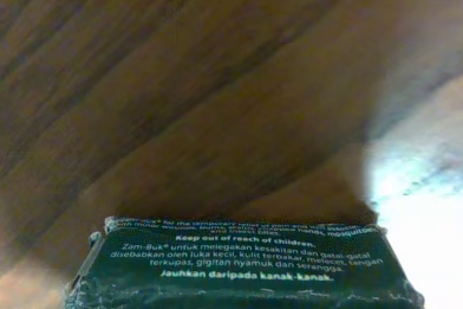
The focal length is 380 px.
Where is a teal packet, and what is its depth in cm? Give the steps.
Location: (220, 306)
Opposite edges: (66, 305), (422, 305)
Apparent size = 422 - 66 = 356 px
Physical size ≈ 5.9 cm
Depth = focal length × physical size / apparent size = 380 × 5.9 / 356 = 6.3 cm
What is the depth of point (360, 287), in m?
0.064
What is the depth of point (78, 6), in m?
0.069
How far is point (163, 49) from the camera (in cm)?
7.1
